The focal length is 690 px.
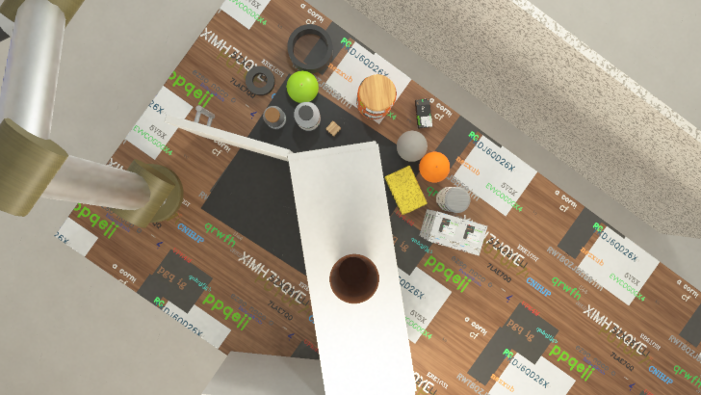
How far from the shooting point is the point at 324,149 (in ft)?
3.926

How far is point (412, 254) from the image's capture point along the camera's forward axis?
1.525m

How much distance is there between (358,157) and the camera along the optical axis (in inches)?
47.17

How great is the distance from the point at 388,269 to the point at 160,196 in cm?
49.7

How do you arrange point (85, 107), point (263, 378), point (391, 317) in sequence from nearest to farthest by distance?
point (391, 317), point (263, 378), point (85, 107)

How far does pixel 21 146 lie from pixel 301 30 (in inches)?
26.85

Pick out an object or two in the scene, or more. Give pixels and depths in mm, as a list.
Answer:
- cup (354, 278): 1196 mm
- bottle (274, 118): 1421 mm
- box (453, 232): 1362 mm
- ball (411, 145): 1453 mm

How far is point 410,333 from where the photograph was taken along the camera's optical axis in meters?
1.527

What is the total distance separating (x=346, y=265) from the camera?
1196mm

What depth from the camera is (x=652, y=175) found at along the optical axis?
5.878 feet

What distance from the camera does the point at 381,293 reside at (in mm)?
1201

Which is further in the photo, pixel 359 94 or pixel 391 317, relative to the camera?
pixel 359 94

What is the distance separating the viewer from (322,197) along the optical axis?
47.16 inches

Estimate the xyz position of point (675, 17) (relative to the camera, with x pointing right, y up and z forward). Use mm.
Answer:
(1099, 608, 2284)

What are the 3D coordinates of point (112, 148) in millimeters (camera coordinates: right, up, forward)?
(-770, 157, 2263)

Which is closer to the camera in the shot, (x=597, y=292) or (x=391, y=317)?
(x=391, y=317)

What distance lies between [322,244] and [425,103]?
0.468 m

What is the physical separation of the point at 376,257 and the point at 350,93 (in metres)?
0.464
